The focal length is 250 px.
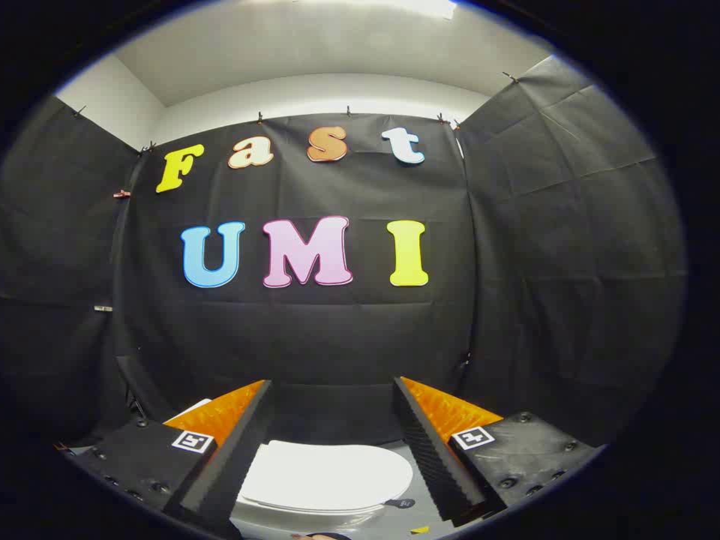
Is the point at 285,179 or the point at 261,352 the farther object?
the point at 285,179

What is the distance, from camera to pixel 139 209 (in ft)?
3.181

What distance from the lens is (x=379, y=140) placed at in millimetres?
1119

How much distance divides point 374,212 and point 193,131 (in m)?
1.434

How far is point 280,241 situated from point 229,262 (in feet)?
0.822

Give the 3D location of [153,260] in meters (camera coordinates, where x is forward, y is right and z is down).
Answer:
(0.915, -1.028, -0.069)

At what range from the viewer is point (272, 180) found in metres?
1.034

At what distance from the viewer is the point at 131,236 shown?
933mm

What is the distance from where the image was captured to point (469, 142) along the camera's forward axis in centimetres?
107.0

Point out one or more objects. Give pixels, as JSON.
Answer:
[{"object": "white toilet lid", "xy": [325, 474]}, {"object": "yellow scrap", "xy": [420, 529]}]

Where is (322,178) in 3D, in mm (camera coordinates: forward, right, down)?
(1051, -162, -487)

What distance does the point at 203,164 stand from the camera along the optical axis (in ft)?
3.418

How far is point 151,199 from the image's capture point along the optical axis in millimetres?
986

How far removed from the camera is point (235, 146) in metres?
1.064

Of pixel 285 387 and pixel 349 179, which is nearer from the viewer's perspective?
pixel 285 387

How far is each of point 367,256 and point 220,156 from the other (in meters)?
1.026

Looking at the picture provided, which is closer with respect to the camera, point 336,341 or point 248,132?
point 336,341

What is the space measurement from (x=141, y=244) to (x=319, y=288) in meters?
1.039
